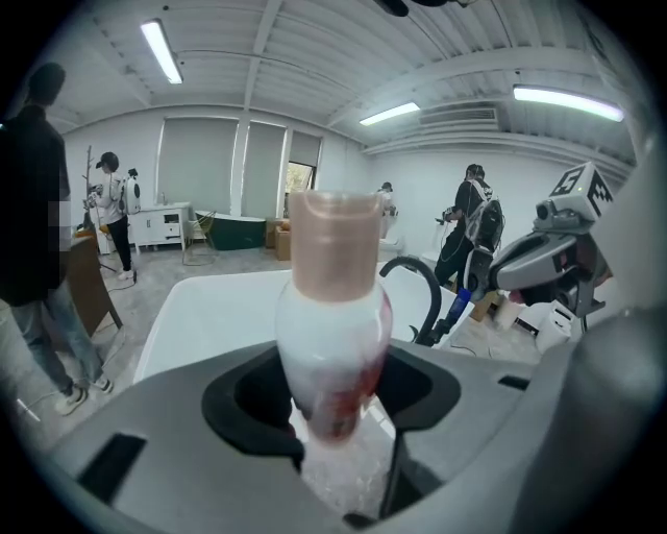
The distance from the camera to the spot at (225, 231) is 240.6 centimeters.
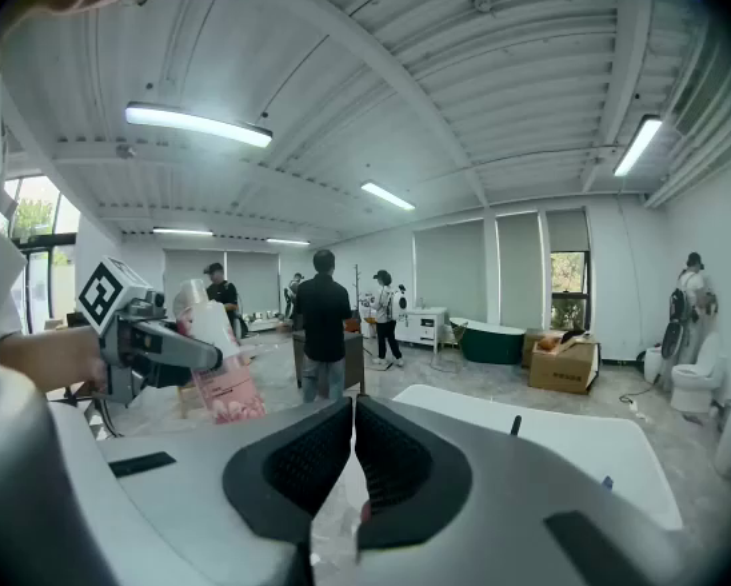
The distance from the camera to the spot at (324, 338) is 169.3 centimeters.
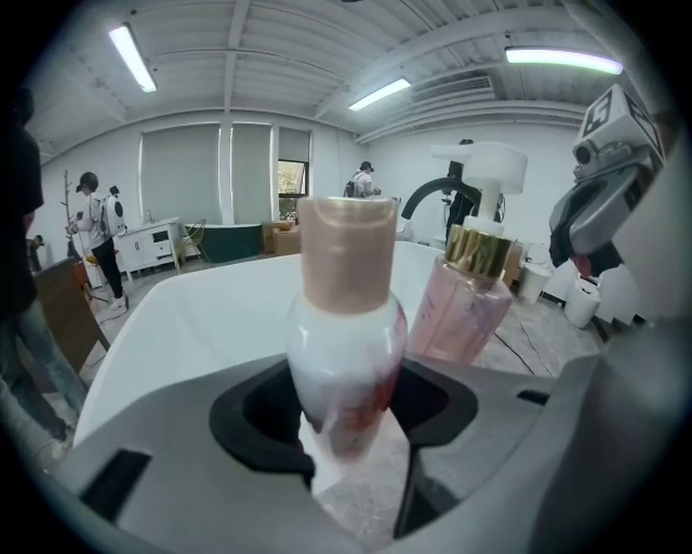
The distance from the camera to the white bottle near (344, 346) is 7.3 centimeters.
